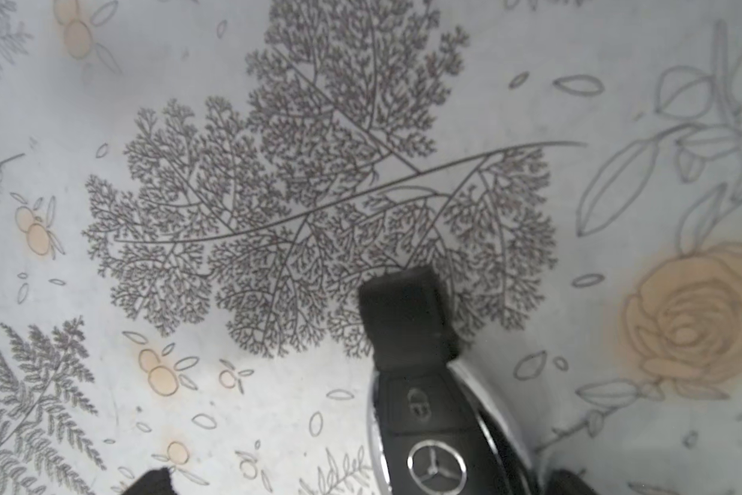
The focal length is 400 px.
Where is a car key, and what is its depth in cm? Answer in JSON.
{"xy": [445, 441], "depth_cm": 8.9}
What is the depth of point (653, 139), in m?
0.078
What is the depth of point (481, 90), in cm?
8.5
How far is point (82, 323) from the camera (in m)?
0.134
